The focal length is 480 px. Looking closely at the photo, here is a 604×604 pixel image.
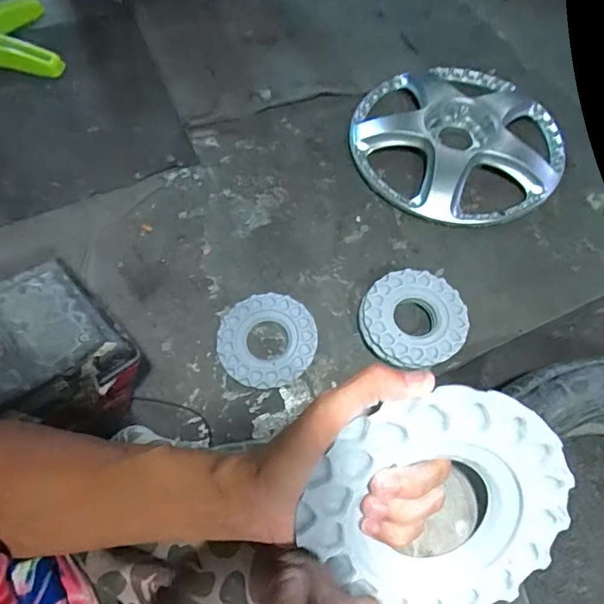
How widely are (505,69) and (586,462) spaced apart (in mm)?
894

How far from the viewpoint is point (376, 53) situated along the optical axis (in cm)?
115.9

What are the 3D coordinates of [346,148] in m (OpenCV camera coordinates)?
(0.093, -0.321, 1.009)

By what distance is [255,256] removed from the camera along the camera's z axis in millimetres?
891

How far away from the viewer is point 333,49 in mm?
1184

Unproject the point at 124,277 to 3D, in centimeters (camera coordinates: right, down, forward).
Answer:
(-32.9, -4.6, 89.0)

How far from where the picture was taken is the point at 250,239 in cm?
91.9

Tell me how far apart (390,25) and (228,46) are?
402mm

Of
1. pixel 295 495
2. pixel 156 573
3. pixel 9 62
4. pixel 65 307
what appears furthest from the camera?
pixel 9 62

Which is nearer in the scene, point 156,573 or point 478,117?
point 156,573

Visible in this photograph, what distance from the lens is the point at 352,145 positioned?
0.986 meters

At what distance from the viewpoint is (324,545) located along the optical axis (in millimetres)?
282

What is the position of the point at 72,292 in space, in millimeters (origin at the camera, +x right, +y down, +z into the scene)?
(-305, -13, 639)

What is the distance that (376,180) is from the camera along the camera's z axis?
968mm

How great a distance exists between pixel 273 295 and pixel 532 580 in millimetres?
572

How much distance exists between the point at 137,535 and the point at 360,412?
0.546ft

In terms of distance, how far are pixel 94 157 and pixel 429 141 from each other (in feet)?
2.545

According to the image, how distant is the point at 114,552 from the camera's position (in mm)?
323

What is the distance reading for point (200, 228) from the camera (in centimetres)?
94.3

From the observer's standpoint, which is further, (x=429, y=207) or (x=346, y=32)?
(x=346, y=32)

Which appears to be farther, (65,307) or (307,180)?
(307,180)

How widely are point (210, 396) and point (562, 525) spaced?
0.578 m

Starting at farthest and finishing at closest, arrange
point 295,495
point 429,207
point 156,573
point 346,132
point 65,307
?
1. point 346,132
2. point 429,207
3. point 65,307
4. point 156,573
5. point 295,495
